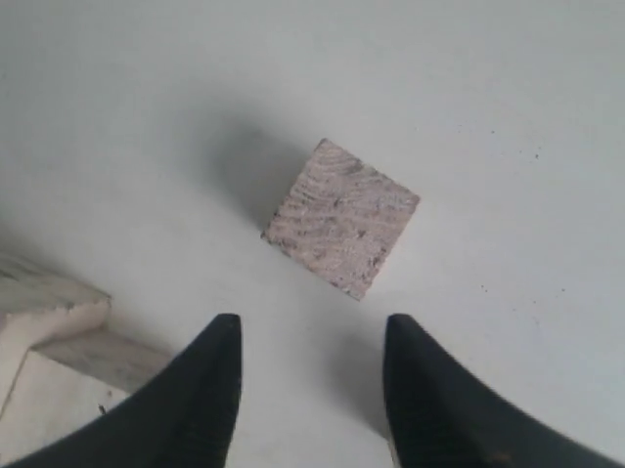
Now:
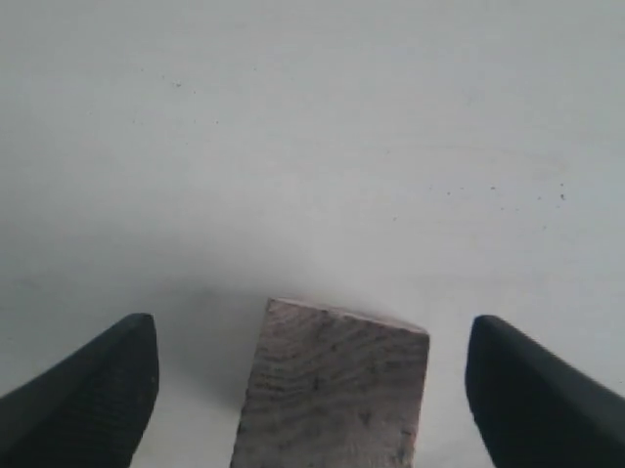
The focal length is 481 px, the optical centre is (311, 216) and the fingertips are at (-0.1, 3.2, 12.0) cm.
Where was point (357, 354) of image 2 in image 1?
[370, 194]
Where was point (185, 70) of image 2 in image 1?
out of view
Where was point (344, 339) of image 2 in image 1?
[365, 181]
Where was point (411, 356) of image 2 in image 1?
[404, 205]
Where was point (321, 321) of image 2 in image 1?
[354, 165]
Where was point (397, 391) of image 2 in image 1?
[387, 224]
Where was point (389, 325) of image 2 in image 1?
[397, 183]
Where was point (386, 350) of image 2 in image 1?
[390, 197]
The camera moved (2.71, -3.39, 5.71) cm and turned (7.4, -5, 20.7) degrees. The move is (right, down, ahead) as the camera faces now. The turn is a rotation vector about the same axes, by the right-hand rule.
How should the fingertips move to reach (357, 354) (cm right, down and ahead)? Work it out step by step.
In image 1: (370, 194)
Lens distortion: small
Without the rotation = (370, 194) rotated by (-7.4, 5, -20.7) degrees = (412, 228)
Shift in y = 228 − 354 = -126 px
Pixels from centre = 228 − 216 = 12 px
Depth = (focal length × move down − pixels from centre × move ahead) / shift = (481 × (-3.39) − 12 × 5.71) / (-126) = (-1630.59 − 68.52) / (-126) = -1699.11 / (-126) = 13.5 cm
Right of the camera = (x − centre x) × depth / focal length = (357 − 311) × 13.5 / 481 = 1.3 cm
Down from the camera = (y − centre y) × depth / focal length = (354 − 216) × 13.5 / 481 = 3.9 cm
Offset = (right, down, depth) − fingertips = (1.3, 3.9, 13.5) − (-0.1, 3.2, 12.0) = (1.4, 0.7, 1.5) cm
If I closed now, would that point be between the fingertips? maybe
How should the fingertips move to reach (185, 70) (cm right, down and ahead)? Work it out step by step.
In image 1: out of view, so can't triangulate
Depth by eye ≈ 21.9 cm
Right of the camera = (x − centre x) × depth / focal length = (185 − 311) × 21.9 / 481 = -5.7 cm
Down from the camera = (y − centre y) × depth / focal length = (70 − 216) × 21.9 / 481 = -6.6 cm
Offset = (right, down, depth) − fingertips = (-5.7, -6.6, 21.9) − (-0.1, 3.2, 12.0) = (-5.6, -9.8, 9.9) cm
If I closed now, would that point be between the fingertips? no
